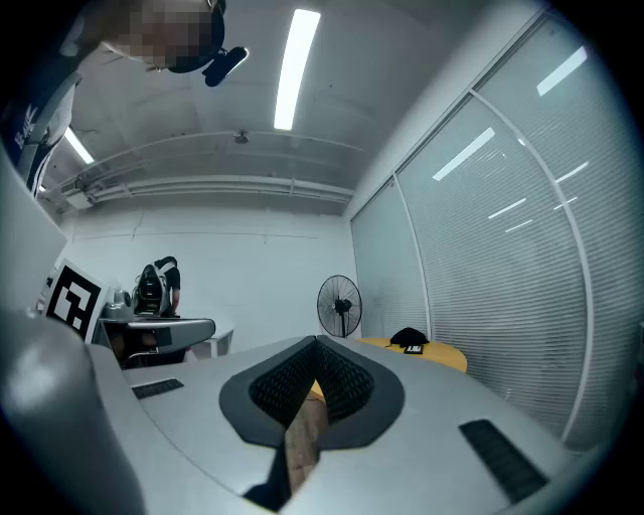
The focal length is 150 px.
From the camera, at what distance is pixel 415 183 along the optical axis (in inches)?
47.44

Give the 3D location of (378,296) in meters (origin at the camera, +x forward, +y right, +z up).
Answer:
(1.697, 0.667, -0.416)

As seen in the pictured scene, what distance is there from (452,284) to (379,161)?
161.4 cm

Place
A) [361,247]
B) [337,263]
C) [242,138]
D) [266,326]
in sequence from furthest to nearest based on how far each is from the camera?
[337,263] > [361,247] > [266,326] > [242,138]

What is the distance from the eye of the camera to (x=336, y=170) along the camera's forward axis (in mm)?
2563

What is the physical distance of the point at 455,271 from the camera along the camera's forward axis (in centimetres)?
88.0

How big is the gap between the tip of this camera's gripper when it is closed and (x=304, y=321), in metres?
2.052

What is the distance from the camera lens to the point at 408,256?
4.346 feet

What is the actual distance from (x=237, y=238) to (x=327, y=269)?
142.3 cm

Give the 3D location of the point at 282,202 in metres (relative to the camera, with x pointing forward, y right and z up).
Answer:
(2.494, -0.680, 1.002)

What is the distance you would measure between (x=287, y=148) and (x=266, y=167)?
520 mm

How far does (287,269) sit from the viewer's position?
2.158m

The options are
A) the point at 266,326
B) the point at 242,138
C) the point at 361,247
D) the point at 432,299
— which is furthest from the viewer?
the point at 361,247

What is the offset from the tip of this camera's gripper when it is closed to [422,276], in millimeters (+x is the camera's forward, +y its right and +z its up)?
(1044, 854, -77)

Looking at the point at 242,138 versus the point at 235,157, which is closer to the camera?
the point at 242,138

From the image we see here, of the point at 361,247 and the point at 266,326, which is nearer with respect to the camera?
the point at 266,326

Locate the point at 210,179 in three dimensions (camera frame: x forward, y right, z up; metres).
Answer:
(1.620, -1.468, 1.076)

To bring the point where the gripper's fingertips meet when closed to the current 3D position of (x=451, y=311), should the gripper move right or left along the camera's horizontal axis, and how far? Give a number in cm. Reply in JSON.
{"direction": "right", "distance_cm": 94.5}

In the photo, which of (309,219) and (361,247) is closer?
(361,247)

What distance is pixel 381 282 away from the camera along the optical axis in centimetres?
166.8

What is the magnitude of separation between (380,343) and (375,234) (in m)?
1.243

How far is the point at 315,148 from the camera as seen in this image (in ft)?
7.547

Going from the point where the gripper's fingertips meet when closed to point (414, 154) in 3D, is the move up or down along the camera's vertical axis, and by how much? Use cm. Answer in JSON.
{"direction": "up", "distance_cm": 107.0}

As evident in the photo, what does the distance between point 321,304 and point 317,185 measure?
1.705m

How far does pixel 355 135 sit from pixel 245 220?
225.0 centimetres

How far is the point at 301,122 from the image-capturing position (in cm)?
181.4

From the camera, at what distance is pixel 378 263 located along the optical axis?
1731 mm
